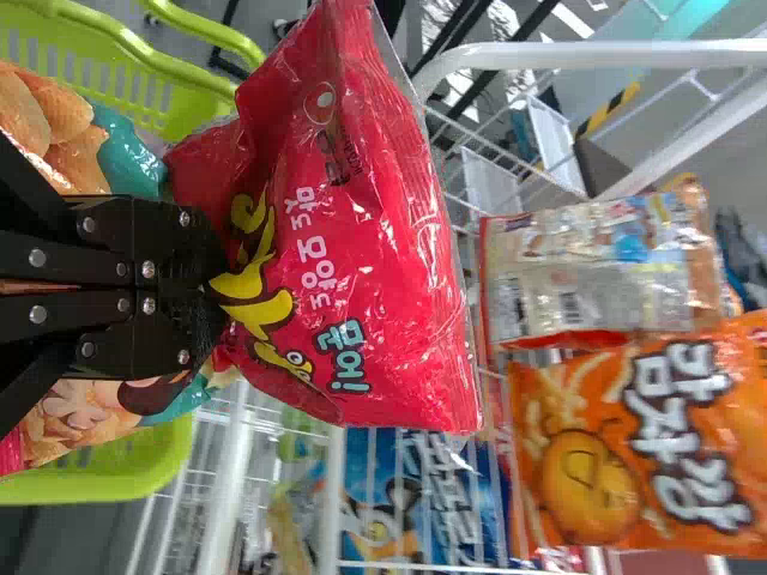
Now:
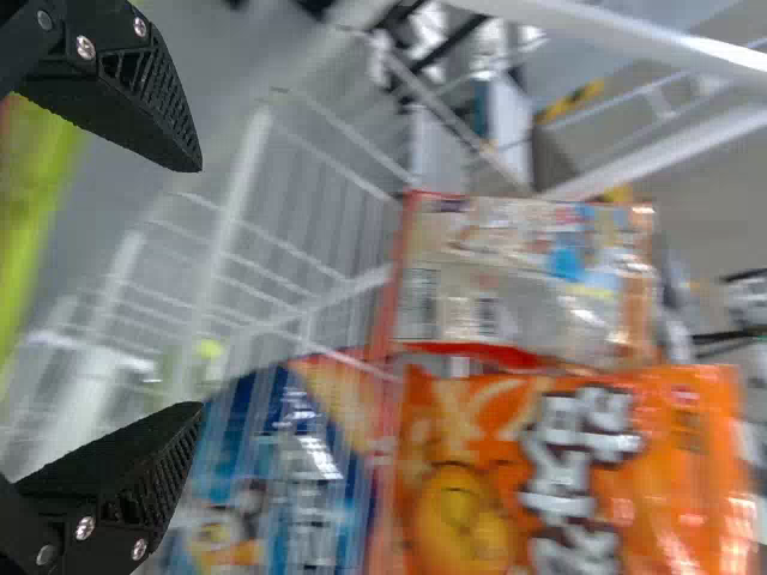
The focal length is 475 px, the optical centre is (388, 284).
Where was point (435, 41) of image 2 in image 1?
[467, 85]
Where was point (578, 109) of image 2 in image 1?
[617, 115]
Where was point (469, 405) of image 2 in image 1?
[570, 382]
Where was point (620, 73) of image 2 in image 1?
[653, 70]
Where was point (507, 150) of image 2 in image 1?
[556, 168]
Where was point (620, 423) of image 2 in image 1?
[707, 368]
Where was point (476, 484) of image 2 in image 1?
[591, 444]
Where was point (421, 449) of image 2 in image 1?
[537, 428]
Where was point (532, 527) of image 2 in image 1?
[650, 468]
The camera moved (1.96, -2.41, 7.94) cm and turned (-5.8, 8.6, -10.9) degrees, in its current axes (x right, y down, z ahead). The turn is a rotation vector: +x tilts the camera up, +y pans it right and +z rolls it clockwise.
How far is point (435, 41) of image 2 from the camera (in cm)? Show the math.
In image 1: (467, 85)
Lens distortion: small
Corrected for the turn = (467, 85) rotated by (5.8, -8.6, 10.9) degrees = (439, 43)
Parallax in x = 439 - 435 = 4 px, too small to triangulate
Depth ≈ 278.2 cm
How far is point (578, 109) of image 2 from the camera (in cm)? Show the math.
In image 1: (617, 115)
Lens distortion: small
Corrected for the turn = (617, 115) rotated by (5.8, -8.6, 10.9) degrees = (572, 111)
Parallax in x = 572 - 578 = -6 px, too small to triangulate
Depth ≈ 201.1 cm
